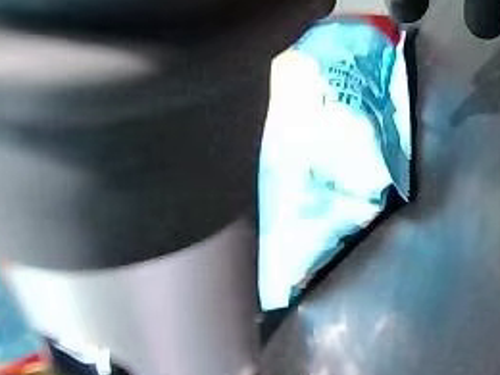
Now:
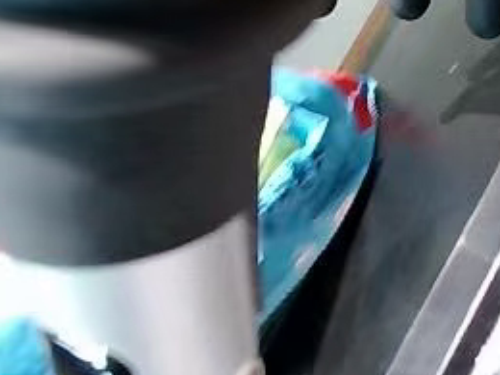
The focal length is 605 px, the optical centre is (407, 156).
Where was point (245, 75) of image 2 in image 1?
on the gripper
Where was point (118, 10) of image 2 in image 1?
on the gripper
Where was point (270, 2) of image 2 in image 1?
on the gripper
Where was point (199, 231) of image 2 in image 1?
on the gripper
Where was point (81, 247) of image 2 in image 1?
on the gripper
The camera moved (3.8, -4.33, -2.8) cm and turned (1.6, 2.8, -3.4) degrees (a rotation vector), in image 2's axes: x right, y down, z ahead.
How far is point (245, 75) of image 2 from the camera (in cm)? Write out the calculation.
Match in image 1: it moves with the camera, so can't triangulate
Depth: about 5.9 cm
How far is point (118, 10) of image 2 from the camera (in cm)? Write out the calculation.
Match in image 1: it moves with the camera, so can't triangulate
Depth: about 5.0 cm
